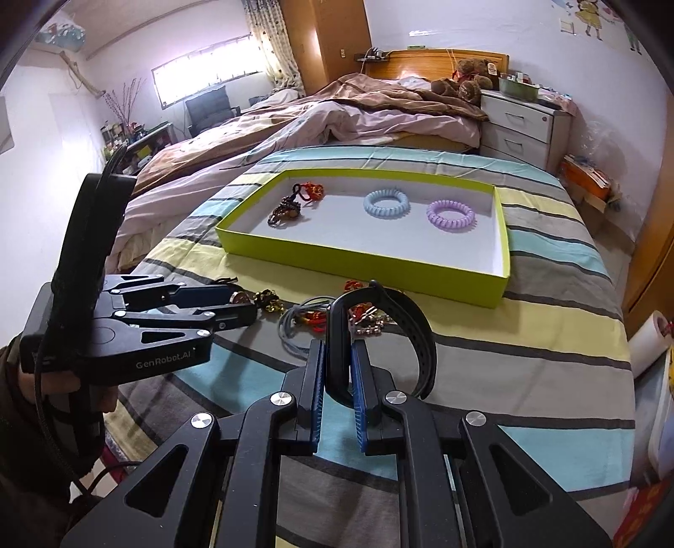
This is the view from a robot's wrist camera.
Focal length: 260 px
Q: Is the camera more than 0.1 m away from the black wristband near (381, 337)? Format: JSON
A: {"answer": true}
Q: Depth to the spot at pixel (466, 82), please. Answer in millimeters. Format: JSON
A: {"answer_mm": 861}
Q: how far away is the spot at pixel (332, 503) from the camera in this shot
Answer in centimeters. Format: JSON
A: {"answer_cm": 10}
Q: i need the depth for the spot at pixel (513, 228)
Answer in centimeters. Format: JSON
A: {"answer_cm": 23}
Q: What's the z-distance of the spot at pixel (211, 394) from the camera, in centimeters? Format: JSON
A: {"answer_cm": 16}
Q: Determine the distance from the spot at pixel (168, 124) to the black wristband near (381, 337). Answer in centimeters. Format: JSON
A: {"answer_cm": 281}
